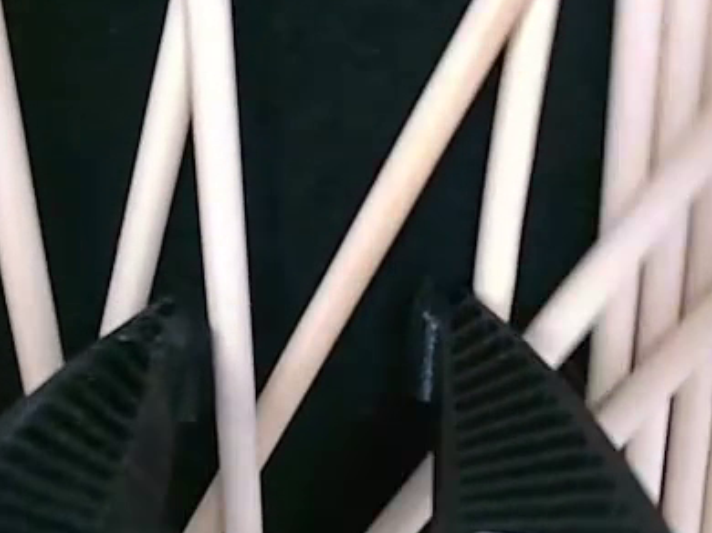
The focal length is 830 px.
Okay, the point at (x=541, y=199) versus the point at (x=42, y=455): which one's closer to the camera?
Answer:
point at (x=42, y=455)
Length of the straight line joining the point at (x=42, y=455) and the point at (x=541, y=199) in centimetres? Just the number.
Answer:
7.3
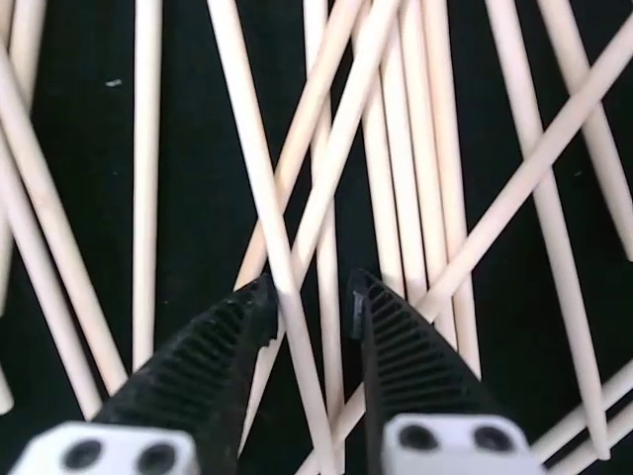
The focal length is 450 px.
Length of the straight line joining the point at (x=301, y=158) and the point at (x=172, y=160) in centimetres? Just the number.
Answer:
3.4
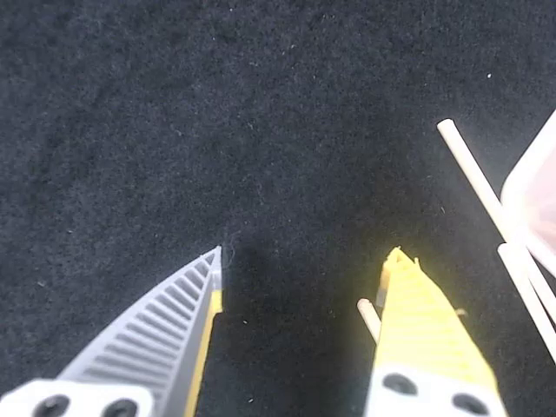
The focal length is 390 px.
Length of the straight line joining the point at (x=228, y=357) and the point at (x=141, y=55) in centimetres? Just the number.
Answer:
11.4
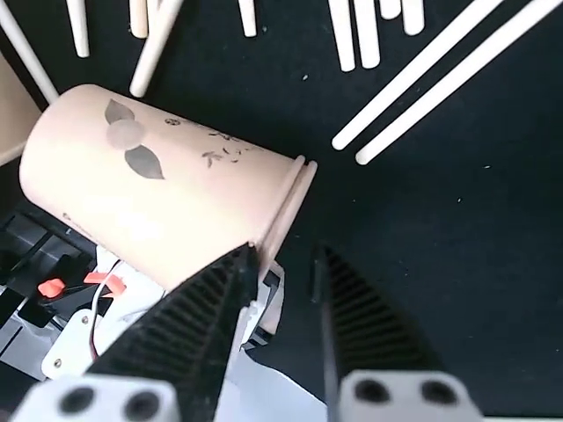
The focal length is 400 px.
Length of the straight line joining the point at (x=509, y=259) and the point at (x=489, y=31) in centimetres? Just the number.
Answer:
10.5
